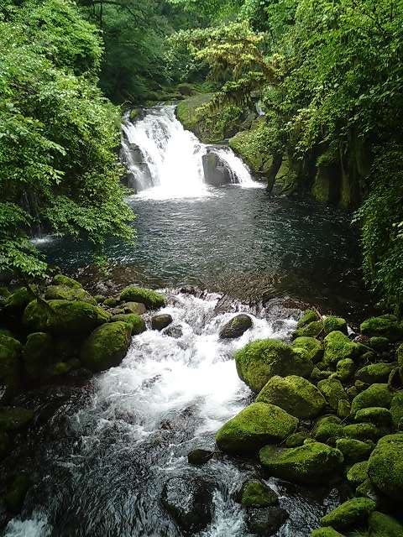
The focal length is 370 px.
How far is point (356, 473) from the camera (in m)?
4.578
